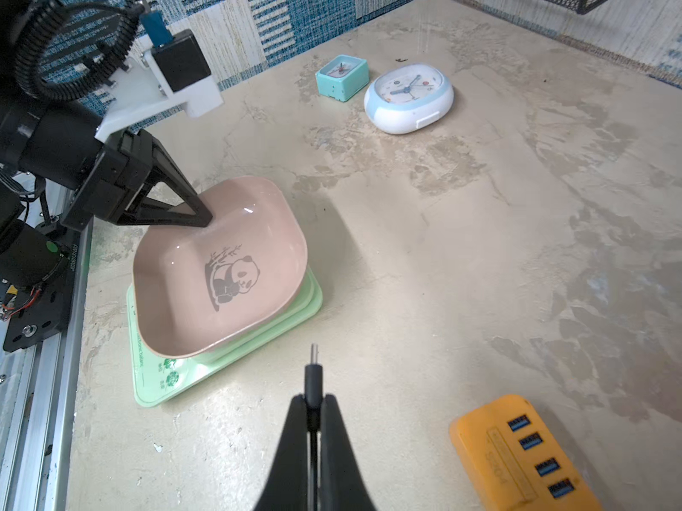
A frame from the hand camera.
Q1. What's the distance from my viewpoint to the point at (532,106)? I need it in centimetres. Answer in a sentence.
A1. I'd estimate 37.3 cm.

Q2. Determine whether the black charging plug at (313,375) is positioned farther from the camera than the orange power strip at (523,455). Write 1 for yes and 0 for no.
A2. 0

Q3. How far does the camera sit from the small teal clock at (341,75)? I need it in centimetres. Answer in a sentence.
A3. It's 43.1 cm away.

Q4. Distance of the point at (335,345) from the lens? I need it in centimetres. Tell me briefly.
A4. 25.7 cm or so.

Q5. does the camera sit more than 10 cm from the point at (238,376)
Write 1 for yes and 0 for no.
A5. 1

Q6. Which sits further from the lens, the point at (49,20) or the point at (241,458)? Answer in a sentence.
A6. The farther one is the point at (241,458).

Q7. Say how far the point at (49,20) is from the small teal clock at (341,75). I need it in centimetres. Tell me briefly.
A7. Roughly 36.2 cm in a straight line.

